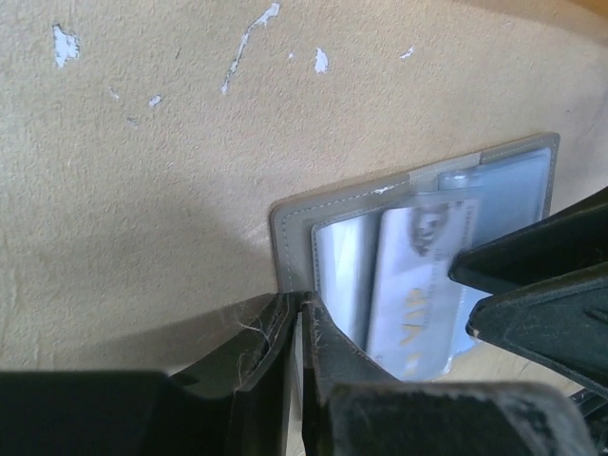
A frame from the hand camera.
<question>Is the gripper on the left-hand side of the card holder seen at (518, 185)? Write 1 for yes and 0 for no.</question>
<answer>1</answer>
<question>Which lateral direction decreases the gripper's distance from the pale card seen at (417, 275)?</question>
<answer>Right.</answer>
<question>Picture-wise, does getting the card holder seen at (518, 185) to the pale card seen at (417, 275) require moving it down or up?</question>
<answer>Down.</answer>
